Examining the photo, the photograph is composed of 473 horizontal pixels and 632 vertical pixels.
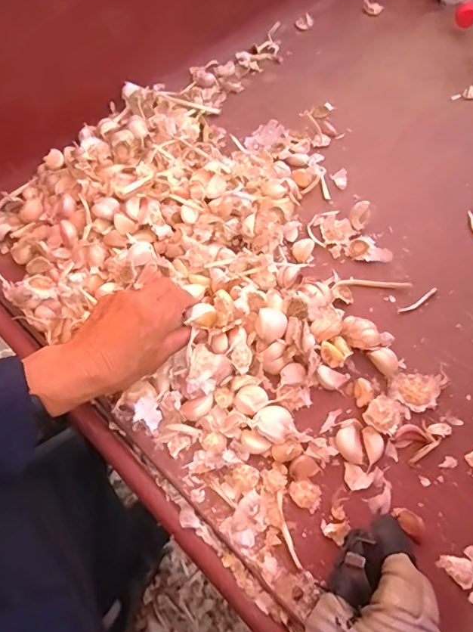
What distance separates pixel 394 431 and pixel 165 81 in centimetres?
54.0

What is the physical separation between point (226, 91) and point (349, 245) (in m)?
0.330

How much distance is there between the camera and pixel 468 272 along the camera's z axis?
45.4 cm

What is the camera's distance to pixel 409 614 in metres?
0.253

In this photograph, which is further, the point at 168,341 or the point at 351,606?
the point at 168,341

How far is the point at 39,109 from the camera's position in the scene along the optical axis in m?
0.504

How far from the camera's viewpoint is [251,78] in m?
0.649

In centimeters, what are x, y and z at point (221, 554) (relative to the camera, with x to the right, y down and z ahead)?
(-1.2, 17.7, 33.3)

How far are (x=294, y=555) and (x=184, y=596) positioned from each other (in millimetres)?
410

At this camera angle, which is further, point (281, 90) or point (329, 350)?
point (281, 90)

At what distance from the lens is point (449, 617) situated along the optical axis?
314 mm

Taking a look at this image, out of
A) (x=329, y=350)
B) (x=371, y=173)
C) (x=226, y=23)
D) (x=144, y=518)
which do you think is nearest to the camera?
(x=329, y=350)

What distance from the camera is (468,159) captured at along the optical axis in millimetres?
540

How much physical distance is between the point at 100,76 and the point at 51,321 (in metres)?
0.313

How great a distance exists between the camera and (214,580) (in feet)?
1.072

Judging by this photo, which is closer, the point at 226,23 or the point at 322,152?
the point at 322,152

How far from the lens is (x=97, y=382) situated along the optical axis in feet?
1.129

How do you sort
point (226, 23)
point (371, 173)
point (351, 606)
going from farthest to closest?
1. point (226, 23)
2. point (371, 173)
3. point (351, 606)

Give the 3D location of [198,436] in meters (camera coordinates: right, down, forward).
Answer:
(-0.033, 0.104, 0.385)

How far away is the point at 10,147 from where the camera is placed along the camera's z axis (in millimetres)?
506

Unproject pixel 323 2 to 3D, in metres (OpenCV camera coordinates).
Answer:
(0.147, -0.533, 0.724)

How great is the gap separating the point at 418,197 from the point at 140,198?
0.318 meters

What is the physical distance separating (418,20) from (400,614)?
0.851 m
